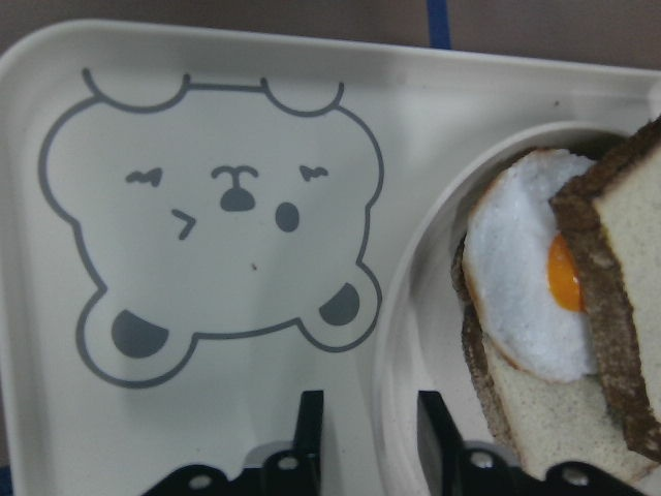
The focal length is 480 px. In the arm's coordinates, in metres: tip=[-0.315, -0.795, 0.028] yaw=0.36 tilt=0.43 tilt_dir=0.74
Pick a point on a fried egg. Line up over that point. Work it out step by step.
Fried egg: pixel (516, 279)
Going straight down, the gripper lands at: (341, 403)
Gap right in the image ≈ 0.059 m
Gap up in the image ≈ 0.046 m
Image right, in the arm's axes = (cos(yaw), sin(yaw)) = (cos(0.36), sin(0.36)) = (0.936, 0.352)
Image up, in the arm's axes = (-sin(yaw), cos(yaw)) = (-0.352, 0.936)
Move = gap right × image right + gap up × image up = 0.059 × (0.936, 0.352) + 0.046 × (-0.352, 0.936) = (0.039, 0.064) m
Goal = tip + move = (-0.315, -0.795) + (0.039, 0.064) = (-0.276, -0.731) m
Distance to move = √(0.039² + 0.064²) = 0.075 m
Lined up already (within 0.02 m)? 0.075 ≥ 0.02, so no
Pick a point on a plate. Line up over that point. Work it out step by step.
Plate: pixel (409, 310)
Going straight down, the gripper lands at: (341, 403)
Gap right in the image ≈ 0.027 m
Gap up in the image ≈ 0.035 m
Image right, in the arm's axes = (cos(yaw), sin(yaw)) = (cos(0.36), sin(0.36)) = (0.936, 0.352)
Image up, in the arm's axes = (-sin(yaw), cos(yaw)) = (-0.352, 0.936)
Move = gap right × image right + gap up × image up = 0.027 × (0.936, 0.352) + 0.035 × (-0.352, 0.936) = (0.013, 0.042) m
Goal = tip + move = (-0.315, -0.795) + (0.013, 0.042) = (-0.302, -0.753) m
Distance to move = √(0.013² + 0.042²) = 0.044 m
Lined up already (within 0.02 m)? 0.044 ≥ 0.02, so no
